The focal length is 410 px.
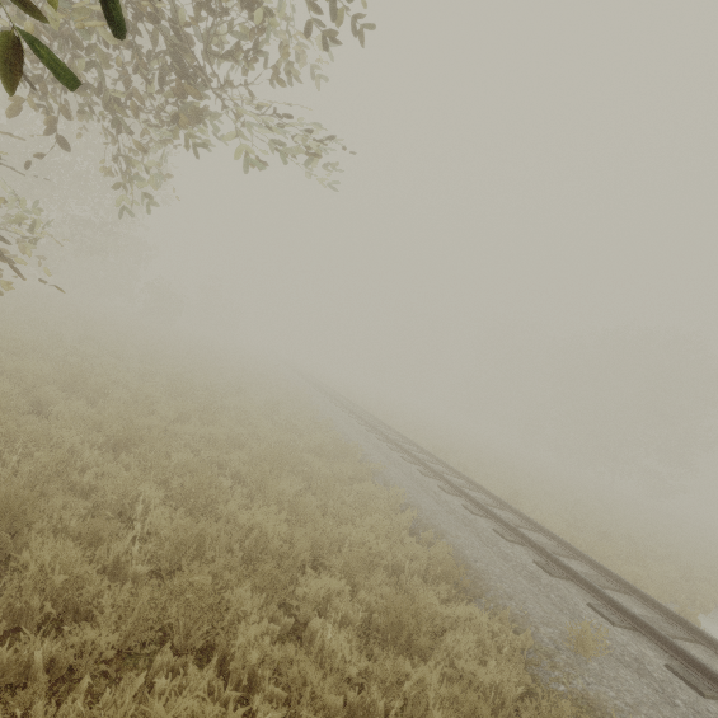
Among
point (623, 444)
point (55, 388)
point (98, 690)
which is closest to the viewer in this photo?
point (98, 690)

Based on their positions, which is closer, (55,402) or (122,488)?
(122,488)

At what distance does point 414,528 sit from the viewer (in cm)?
843

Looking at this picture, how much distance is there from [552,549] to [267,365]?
95.8ft

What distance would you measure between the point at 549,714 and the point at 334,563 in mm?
2800

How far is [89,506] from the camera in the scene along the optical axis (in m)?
4.84

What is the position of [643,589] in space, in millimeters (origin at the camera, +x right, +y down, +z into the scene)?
(6887, 5608, 9998)

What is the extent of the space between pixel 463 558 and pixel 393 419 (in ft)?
67.5

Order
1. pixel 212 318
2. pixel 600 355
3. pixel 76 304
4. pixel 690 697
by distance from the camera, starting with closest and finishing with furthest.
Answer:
1. pixel 690 697
2. pixel 76 304
3. pixel 600 355
4. pixel 212 318

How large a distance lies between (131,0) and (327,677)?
22.1ft

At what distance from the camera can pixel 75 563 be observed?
345 centimetres

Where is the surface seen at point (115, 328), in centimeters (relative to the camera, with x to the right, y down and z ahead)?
(-1191, -144, 1939)

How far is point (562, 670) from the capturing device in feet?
16.3

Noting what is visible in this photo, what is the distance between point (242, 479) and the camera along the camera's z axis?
756cm

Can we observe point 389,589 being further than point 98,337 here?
No

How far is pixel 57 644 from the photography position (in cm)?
286

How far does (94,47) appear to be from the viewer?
4.61 m

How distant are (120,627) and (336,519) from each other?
407 cm

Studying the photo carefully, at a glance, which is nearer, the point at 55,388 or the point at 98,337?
the point at 55,388

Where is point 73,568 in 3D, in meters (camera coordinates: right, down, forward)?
(-2.41, 1.77, 3.28)

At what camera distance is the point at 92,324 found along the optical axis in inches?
699

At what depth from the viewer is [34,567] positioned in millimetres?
3075
